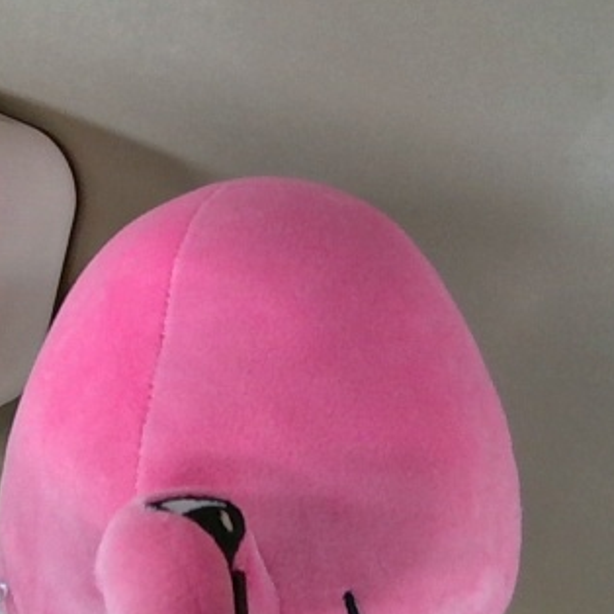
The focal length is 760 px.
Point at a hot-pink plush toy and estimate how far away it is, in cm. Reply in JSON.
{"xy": [261, 350], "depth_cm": 18.0}
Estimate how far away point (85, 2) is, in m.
0.46
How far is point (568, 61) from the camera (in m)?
0.35
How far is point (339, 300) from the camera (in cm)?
18.6
